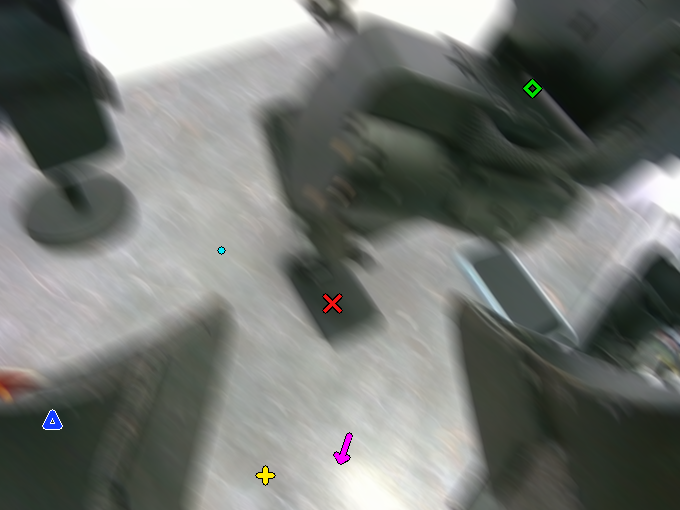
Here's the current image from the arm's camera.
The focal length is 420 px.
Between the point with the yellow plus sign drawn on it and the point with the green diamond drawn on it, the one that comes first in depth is the point with the green diamond drawn on it.
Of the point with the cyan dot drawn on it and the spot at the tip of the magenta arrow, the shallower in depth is the spot at the tip of the magenta arrow.
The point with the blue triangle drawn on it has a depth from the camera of 2.4 inches.
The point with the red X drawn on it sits 18.2 inches from the camera.
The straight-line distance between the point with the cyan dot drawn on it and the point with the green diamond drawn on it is 15.3 inches.
